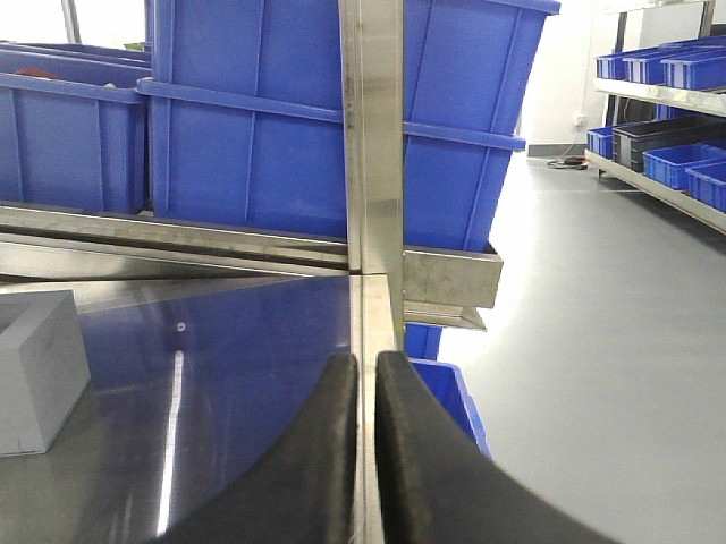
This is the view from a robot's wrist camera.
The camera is 24.8 cm above the table.
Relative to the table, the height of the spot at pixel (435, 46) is 24.3 cm.
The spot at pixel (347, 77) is 21.6 cm above the table.
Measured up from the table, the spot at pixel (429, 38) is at 25.2 cm.
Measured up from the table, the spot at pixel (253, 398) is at 0.0 cm.
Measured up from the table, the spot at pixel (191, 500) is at 0.0 cm.
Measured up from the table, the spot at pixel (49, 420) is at 1.7 cm.
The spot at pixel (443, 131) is 14.7 cm above the table.
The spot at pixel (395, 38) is 25.2 cm above the table.
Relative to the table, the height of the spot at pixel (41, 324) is 7.7 cm.
